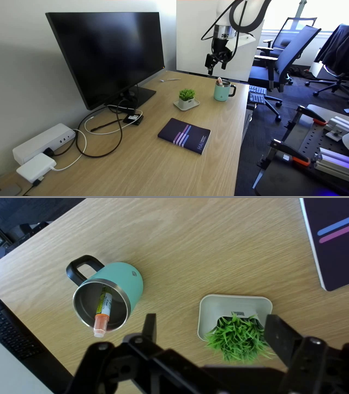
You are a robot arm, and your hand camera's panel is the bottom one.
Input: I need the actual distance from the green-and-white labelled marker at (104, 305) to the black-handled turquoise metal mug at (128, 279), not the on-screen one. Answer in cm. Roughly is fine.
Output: 6 centimetres
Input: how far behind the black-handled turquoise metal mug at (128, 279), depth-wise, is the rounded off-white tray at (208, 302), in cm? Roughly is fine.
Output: 8 centimetres
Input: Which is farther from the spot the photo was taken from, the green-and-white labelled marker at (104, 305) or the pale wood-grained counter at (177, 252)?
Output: The pale wood-grained counter
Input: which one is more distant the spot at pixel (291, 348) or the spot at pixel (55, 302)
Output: The spot at pixel (55, 302)
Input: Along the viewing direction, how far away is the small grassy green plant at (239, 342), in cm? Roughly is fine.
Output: 37 centimetres
